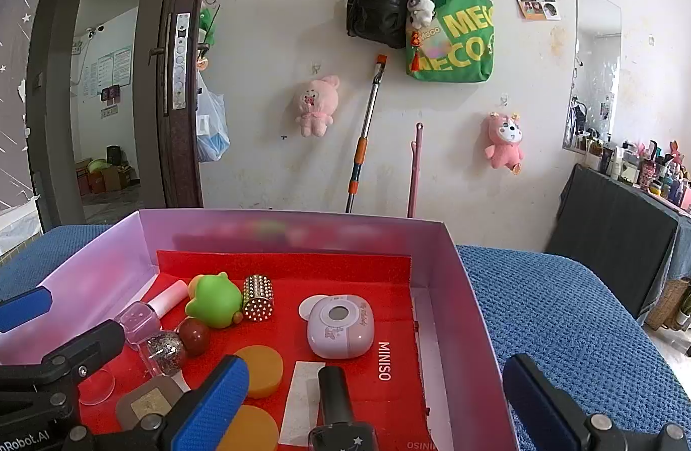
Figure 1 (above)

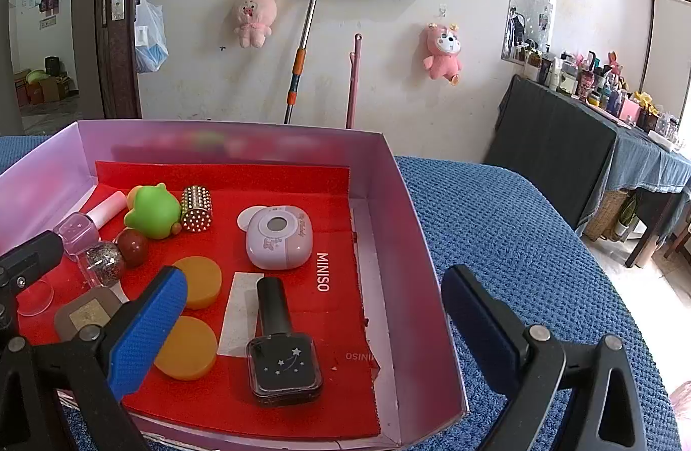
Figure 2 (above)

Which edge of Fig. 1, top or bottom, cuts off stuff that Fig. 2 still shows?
bottom
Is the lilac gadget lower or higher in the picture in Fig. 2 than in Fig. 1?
higher
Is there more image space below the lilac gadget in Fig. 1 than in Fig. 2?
no
